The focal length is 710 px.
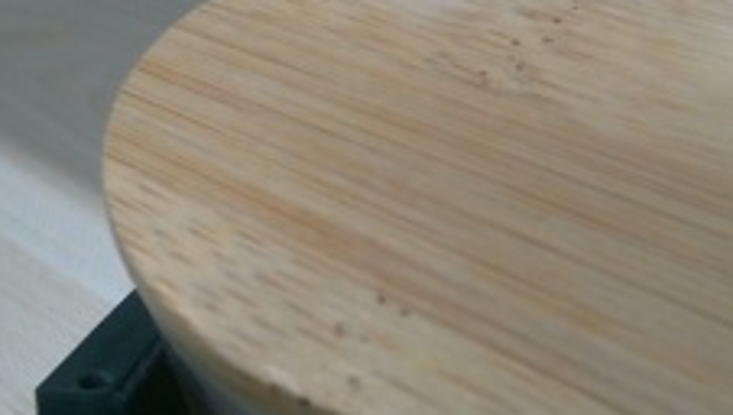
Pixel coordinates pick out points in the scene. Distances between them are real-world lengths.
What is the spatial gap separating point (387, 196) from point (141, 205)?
21 millimetres

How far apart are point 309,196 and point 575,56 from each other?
0.116 feet

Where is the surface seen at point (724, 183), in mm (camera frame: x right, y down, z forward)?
(32, -2, 62)

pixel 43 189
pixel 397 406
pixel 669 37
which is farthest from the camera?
pixel 43 189

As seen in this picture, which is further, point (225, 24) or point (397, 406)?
point (225, 24)

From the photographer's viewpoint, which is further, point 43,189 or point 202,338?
point 43,189

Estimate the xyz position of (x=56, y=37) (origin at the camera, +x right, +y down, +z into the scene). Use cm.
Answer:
(-16.0, -8.8, 37.8)

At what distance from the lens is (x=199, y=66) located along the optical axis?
7.7cm

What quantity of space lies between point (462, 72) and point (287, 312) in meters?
0.035

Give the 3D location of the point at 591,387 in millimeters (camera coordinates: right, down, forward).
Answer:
(16, 13, 48)

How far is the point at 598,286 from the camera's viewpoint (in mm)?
54

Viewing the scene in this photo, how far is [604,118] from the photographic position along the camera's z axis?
0.069 metres

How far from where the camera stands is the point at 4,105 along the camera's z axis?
0.334m

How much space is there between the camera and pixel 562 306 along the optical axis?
0.052 m

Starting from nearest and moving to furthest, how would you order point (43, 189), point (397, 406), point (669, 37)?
1. point (397, 406)
2. point (669, 37)
3. point (43, 189)

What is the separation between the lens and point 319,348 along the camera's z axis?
5.0 cm

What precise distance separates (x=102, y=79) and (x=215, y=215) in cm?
31.5

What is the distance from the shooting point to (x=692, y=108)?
0.228 feet

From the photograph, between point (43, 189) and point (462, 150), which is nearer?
point (462, 150)

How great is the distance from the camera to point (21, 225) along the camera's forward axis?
273mm

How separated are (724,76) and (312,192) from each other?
46mm

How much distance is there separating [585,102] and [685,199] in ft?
0.051

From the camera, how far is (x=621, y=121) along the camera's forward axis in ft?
0.223
